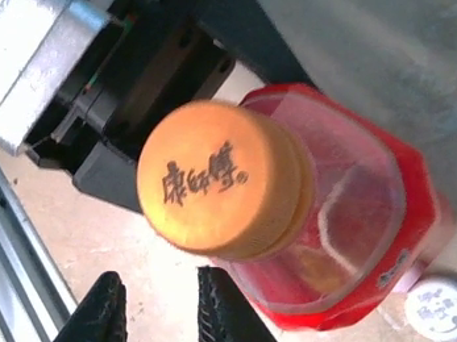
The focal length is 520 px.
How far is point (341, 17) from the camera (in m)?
0.313
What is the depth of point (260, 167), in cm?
8.9
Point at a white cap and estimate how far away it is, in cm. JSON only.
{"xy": [439, 304], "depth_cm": 24.8}
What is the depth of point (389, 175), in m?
0.123
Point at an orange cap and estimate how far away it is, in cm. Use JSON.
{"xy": [225, 188], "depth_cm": 9.1}
